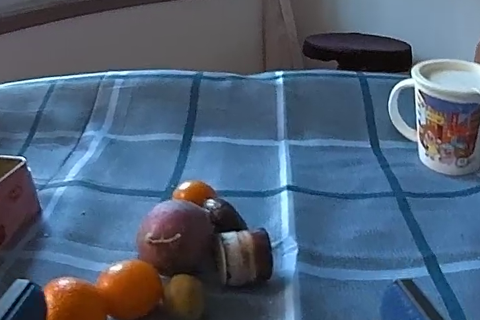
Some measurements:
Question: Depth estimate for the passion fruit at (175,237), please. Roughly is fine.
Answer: 23 cm.

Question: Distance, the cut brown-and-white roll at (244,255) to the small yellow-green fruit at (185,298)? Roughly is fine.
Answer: 4 cm.

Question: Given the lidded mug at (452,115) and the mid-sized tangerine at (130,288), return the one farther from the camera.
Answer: The lidded mug.

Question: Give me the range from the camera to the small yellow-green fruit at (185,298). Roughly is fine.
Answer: 22 cm.

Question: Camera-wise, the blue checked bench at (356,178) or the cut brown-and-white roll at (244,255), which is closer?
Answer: The cut brown-and-white roll.

